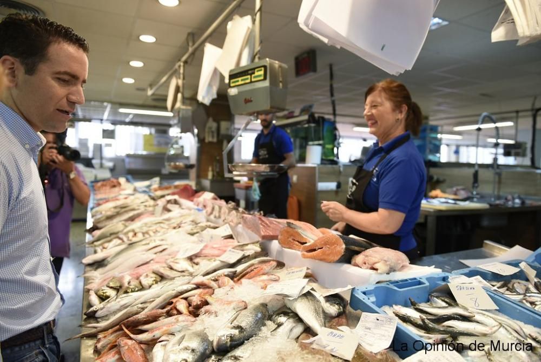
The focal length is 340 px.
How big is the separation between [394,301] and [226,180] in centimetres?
784

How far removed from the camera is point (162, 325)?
4.31 feet

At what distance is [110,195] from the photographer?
5363 mm

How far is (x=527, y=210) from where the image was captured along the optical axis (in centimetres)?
585

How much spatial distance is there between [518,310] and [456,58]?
6.07 metres

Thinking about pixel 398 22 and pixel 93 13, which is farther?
pixel 93 13

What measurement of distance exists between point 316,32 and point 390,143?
1.18 meters

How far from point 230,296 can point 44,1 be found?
4.65m

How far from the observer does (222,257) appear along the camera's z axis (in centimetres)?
199

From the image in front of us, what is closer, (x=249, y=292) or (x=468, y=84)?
(x=249, y=292)

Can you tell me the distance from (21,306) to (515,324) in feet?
5.52

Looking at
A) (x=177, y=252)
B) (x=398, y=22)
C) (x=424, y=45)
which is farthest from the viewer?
(x=424, y=45)

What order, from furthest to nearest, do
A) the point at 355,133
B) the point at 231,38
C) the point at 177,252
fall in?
1. the point at 355,133
2. the point at 231,38
3. the point at 177,252

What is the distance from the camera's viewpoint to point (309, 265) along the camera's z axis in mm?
1796

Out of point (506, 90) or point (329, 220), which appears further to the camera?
point (506, 90)

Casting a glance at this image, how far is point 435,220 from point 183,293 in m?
4.51

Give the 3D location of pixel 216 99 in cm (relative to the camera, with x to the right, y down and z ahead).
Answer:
(-155, -231, 979)

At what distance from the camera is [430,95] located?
9.42m

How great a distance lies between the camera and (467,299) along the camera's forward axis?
1319mm

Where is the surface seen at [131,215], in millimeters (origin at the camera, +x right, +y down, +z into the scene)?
(-1461, 362, 3615)

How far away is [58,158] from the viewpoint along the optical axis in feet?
10.6

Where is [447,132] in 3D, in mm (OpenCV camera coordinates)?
(9324, -2556, 18125)

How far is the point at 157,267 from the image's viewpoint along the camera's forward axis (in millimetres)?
2014
